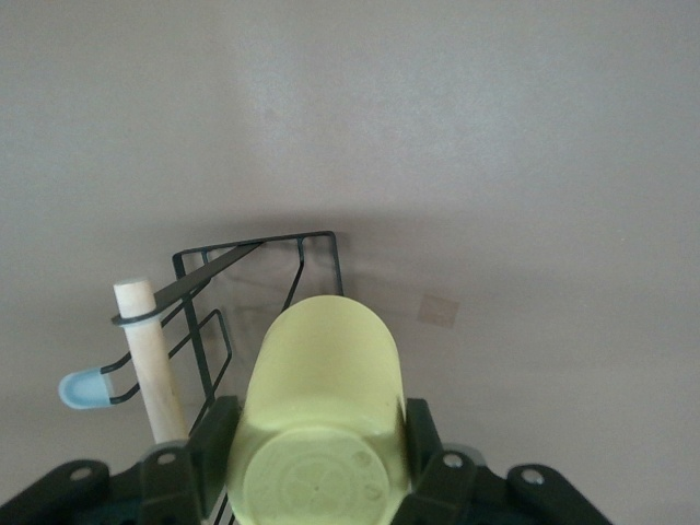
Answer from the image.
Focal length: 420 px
Tell me how far into the scene the yellow cup near (323, 371) sits, measured from the camera.
148 millimeters
How far off is the rod near (153, 360) from whoever took this picture?
173 millimeters
I'd like the distance from the camera to the grey-tipped peg near (81, 387).
208 millimeters
